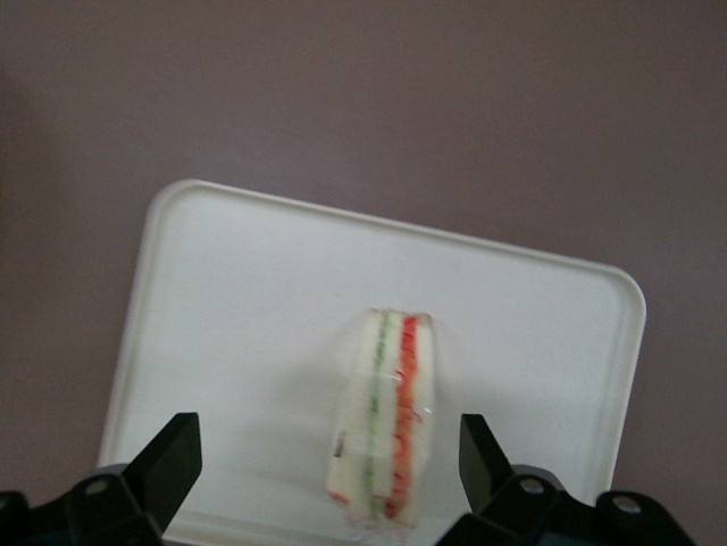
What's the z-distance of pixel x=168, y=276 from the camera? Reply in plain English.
Depth: 33.4 centimetres.
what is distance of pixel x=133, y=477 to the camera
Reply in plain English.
That's 11.3 centimetres.
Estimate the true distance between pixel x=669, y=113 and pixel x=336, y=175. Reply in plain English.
26.7 centimetres
